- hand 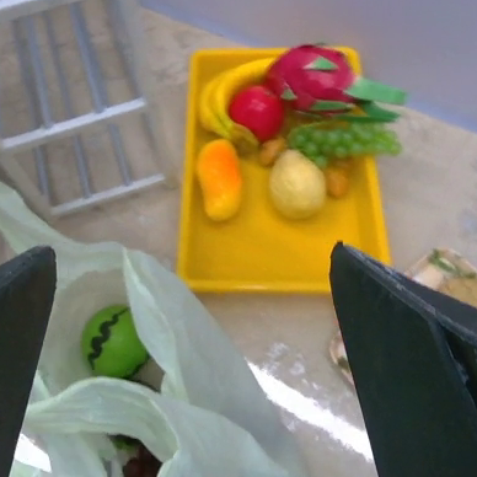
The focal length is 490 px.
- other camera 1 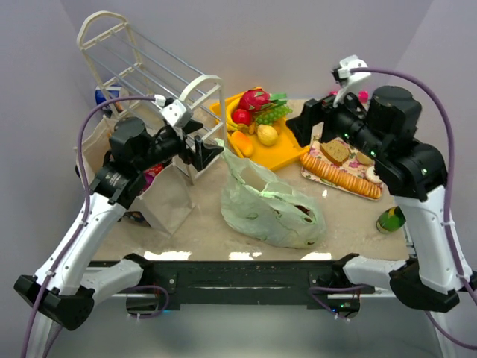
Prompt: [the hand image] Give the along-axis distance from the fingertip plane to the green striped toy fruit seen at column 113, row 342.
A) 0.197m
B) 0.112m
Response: B

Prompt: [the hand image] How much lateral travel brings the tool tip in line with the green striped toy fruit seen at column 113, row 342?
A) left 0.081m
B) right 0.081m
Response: A

